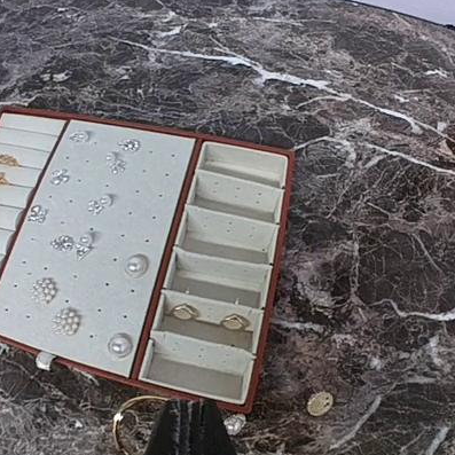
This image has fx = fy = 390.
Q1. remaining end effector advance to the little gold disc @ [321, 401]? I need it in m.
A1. 0.066 m

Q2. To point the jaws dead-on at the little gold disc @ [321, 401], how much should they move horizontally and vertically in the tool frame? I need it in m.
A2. right 0.072 m, down 0.085 m

